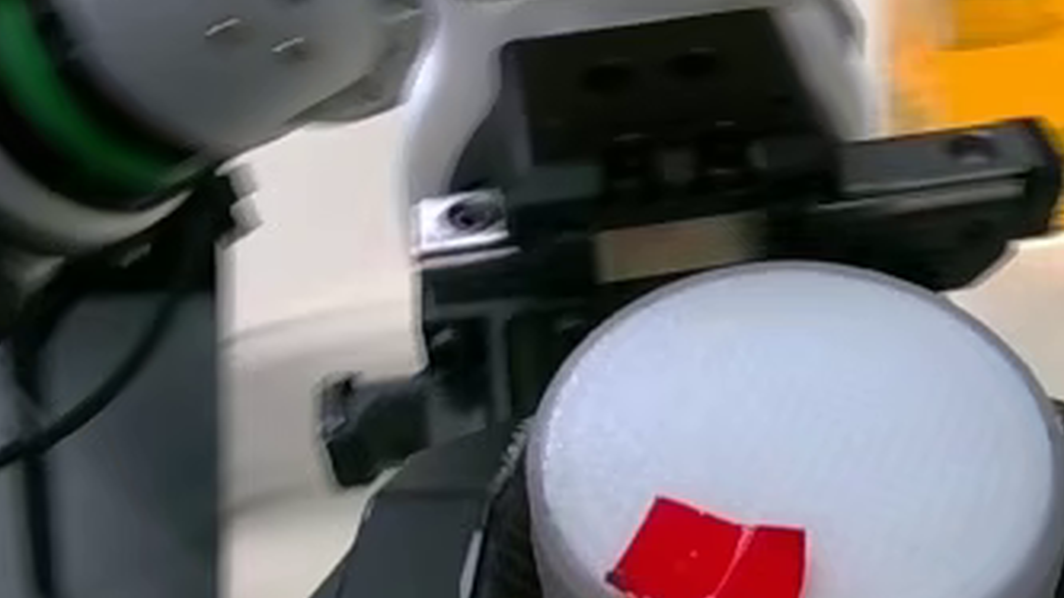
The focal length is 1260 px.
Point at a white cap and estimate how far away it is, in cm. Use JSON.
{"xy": [825, 401], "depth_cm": 8.4}
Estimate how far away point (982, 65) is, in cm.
37.5
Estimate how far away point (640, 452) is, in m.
0.081
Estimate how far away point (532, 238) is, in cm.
13.1
